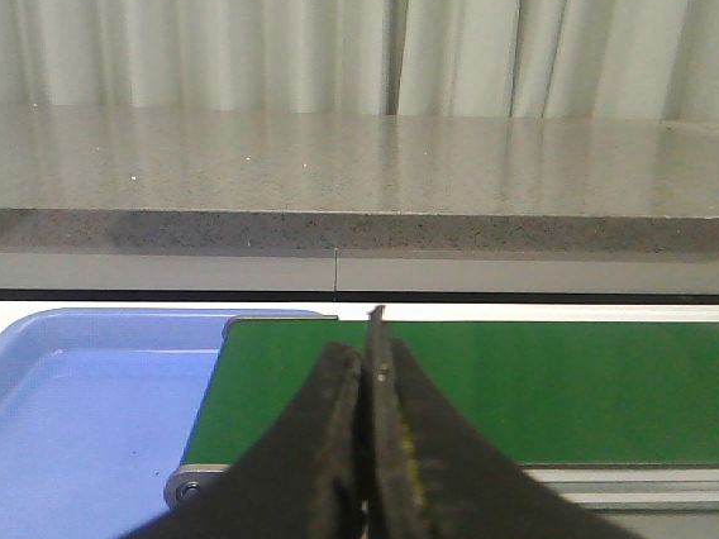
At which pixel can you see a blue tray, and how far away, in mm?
(72, 405), 455 mm

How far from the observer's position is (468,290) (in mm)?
645

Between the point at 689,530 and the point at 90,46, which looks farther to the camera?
the point at 90,46

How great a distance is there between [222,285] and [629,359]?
0.387 meters

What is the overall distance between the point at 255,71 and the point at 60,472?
2.877 ft

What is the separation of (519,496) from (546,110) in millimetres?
1157

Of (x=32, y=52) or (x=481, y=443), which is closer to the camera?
(x=481, y=443)

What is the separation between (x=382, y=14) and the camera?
1.078 m

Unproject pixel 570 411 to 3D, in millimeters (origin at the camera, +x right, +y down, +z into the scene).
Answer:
(118, 79, 353)

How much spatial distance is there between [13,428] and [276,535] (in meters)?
0.440

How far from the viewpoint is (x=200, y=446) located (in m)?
0.323

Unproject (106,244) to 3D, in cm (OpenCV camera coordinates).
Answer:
(-24.4, -2.4, 60.3)

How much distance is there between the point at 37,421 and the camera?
1.433 feet

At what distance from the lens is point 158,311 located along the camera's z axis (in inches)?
20.76

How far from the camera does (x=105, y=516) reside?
14.13 inches

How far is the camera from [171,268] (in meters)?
0.618

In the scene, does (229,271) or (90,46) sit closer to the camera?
(229,271)

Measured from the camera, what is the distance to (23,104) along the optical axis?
115.6cm
